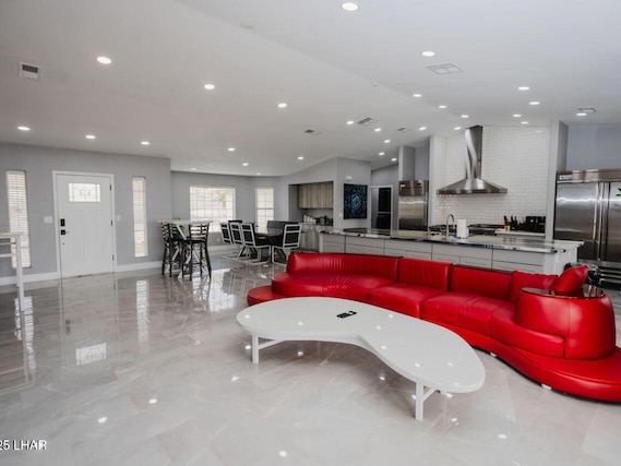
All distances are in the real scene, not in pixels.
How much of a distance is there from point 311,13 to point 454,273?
9.30 feet

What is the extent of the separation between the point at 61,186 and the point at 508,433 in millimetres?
7952

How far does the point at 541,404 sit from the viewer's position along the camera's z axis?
7.67ft

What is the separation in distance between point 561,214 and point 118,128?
7.42 m

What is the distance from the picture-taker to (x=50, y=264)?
681 centimetres

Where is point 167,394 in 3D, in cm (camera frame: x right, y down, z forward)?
(-102, 116, 253)

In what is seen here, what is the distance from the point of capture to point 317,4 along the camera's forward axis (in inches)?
98.3

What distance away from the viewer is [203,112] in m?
4.95

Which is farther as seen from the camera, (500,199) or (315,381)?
(500,199)

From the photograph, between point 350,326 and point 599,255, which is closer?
point 350,326

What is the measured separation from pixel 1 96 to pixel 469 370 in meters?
5.34

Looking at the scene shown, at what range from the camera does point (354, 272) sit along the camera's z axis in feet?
15.2

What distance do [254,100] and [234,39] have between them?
156 cm

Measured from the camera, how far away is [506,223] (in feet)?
22.1

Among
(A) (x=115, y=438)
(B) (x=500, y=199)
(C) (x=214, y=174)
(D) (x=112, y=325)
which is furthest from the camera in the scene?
(C) (x=214, y=174)

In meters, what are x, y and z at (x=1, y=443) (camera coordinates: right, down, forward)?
(-1.78, 1.21, 2.06)

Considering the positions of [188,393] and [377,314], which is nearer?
[188,393]

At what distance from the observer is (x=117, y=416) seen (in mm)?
2281

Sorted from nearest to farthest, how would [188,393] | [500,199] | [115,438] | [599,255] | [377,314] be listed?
[115,438]
[188,393]
[377,314]
[599,255]
[500,199]

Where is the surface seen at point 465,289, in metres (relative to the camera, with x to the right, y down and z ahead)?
(1.64, 0.60, 3.65)

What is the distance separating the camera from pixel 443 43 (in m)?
3.01

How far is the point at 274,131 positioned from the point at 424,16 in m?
3.95

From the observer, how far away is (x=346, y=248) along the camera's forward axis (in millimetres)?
5679
